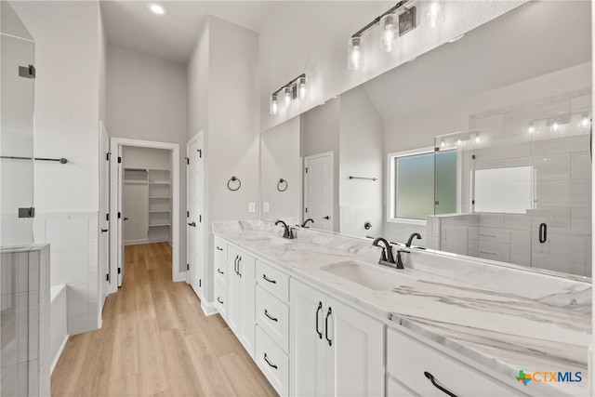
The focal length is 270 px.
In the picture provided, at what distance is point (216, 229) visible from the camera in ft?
9.55

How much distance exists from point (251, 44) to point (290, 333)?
3.13 m

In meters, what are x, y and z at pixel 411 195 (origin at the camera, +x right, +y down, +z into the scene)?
(0.64, -0.02, 1.53)

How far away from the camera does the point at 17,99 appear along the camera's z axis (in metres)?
1.39

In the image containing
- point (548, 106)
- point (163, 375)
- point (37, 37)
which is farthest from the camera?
point (37, 37)

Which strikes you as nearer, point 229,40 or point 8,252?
point 8,252

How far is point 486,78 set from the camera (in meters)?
1.19

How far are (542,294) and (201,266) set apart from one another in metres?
3.06

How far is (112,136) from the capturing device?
3.57m

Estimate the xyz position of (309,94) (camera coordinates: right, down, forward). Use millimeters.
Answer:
(101, -901, 2338)

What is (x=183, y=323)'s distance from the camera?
2713 mm

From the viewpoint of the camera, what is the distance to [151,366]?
6.61 ft

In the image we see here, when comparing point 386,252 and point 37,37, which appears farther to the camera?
point 37,37

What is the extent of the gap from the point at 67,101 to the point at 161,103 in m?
1.46

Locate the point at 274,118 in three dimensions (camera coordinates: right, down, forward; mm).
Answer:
(-241, -846, 2859)

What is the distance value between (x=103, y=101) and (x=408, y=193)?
338 centimetres

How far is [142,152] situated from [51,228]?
4732 mm

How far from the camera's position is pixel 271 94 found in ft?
9.52

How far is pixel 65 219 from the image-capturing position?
8.32 feet

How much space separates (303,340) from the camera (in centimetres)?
137

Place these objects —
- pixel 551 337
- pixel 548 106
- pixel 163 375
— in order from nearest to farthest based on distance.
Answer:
pixel 551 337, pixel 548 106, pixel 163 375

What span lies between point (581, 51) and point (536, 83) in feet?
0.45

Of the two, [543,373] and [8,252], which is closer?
[543,373]
